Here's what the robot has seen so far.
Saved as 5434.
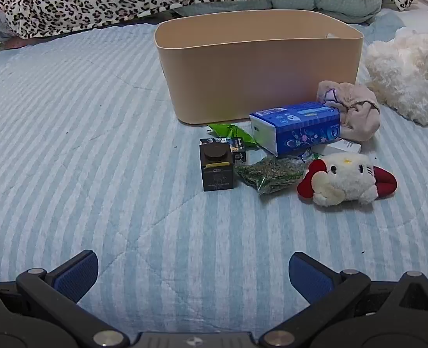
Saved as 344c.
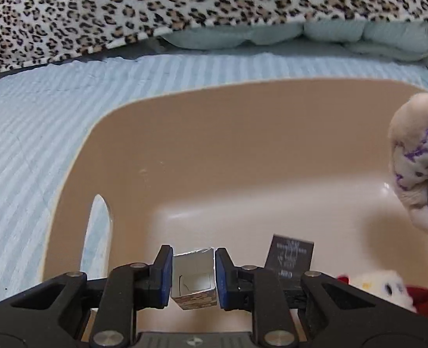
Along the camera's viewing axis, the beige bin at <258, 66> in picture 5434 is 33.9 centimeters out.
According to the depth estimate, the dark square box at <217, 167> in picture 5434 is 28.9 centimeters from the camera.
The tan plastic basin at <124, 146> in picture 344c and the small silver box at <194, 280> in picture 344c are 12.4 centimeters apart.
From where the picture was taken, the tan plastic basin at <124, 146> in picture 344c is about 21.3 centimeters away.
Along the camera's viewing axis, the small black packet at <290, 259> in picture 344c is 19.7 centimeters out.
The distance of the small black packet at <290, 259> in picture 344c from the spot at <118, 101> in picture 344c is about 34.6 centimeters.
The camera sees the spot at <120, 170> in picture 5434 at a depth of 33.7 centimeters.
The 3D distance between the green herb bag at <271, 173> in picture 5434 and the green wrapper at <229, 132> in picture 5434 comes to 9.0 centimeters.
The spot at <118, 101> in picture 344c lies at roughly 42.1 centimeters from the camera.
